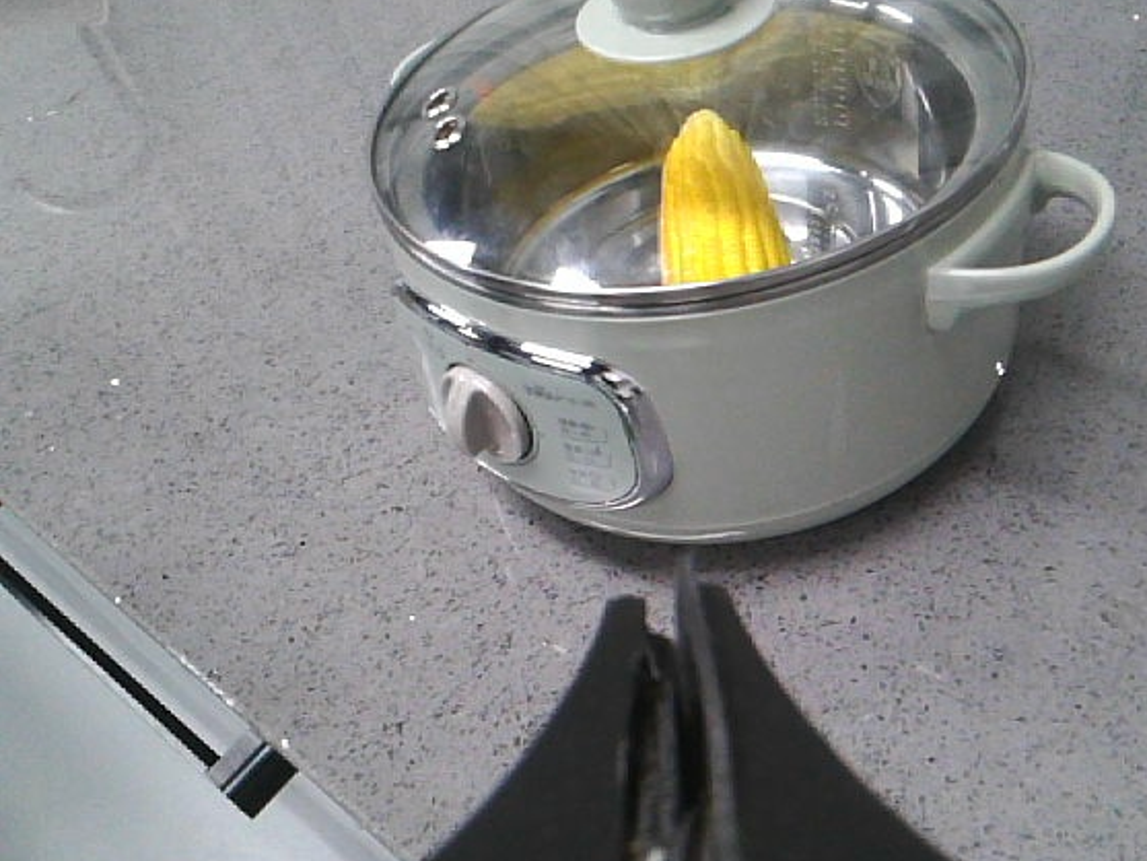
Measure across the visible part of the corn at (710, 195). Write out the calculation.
True span ~ 4.4 cm
Edge pixels: (662, 200), (768, 190)
Span in pixels = sqrt((768 - 662)**2 + (200 - 190)**2) = 106 px
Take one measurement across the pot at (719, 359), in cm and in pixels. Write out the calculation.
True span ~ 24.4 cm
Edge pixels: (431, 407), (1025, 44)
Span in pixels = sqrt((1025 - 431)**2 + (407 - 44)**2) = 696 px
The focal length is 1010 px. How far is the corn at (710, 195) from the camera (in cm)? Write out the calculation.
Distance = focal length * true span / span in pixels = 1010 * 4.4 / 106 = 41.9 cm
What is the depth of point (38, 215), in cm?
66.6
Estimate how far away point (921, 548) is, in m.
0.385
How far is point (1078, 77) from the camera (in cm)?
58.9
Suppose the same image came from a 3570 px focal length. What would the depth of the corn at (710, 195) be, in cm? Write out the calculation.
Distance = focal length * true span / span in pixels = 3570 * 4.4 / 106 = 148.2 cm
